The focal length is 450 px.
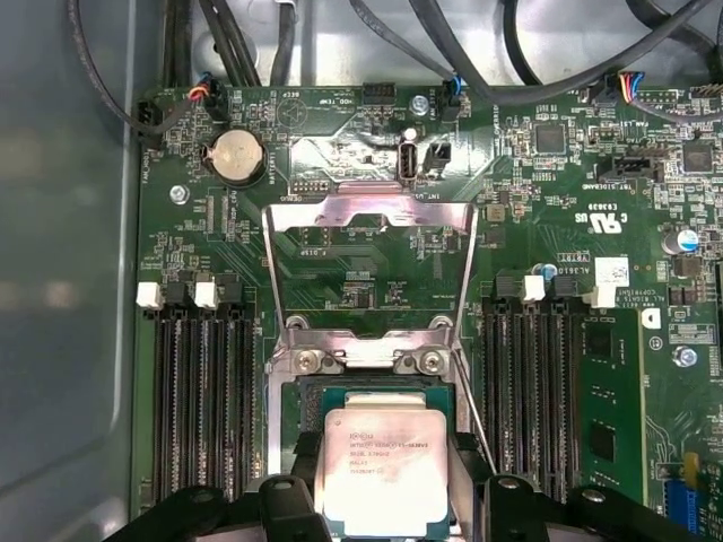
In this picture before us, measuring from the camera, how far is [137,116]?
169 millimetres

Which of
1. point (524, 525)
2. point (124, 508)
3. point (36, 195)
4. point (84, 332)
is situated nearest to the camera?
point (524, 525)

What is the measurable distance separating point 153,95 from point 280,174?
0.06 meters

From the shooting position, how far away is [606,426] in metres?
0.15

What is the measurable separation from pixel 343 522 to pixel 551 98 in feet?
0.58

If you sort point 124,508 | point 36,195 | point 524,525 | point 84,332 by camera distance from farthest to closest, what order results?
point 124,508
point 84,332
point 36,195
point 524,525

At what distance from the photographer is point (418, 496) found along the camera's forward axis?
0.509 ft

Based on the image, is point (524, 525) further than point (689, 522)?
No

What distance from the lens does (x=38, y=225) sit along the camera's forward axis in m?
0.12

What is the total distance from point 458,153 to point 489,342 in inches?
2.94

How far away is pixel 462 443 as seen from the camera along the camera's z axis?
0.14 meters

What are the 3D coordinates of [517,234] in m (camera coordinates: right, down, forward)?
(0.062, -0.016, 0.174)

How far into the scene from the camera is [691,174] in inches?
6.87

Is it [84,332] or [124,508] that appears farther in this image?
[124,508]

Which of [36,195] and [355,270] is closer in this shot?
[36,195]

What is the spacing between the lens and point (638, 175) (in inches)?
6.71

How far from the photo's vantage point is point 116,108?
15.0 cm

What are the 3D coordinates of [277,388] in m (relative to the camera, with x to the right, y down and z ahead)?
(-0.031, 0.042, 0.168)

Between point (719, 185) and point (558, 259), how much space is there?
0.231ft

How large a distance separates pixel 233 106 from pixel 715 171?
19.3cm

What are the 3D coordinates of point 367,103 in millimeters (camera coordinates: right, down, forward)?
(4, -69, 178)

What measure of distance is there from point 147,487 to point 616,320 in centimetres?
17.7

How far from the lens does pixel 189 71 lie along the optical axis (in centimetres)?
19.5
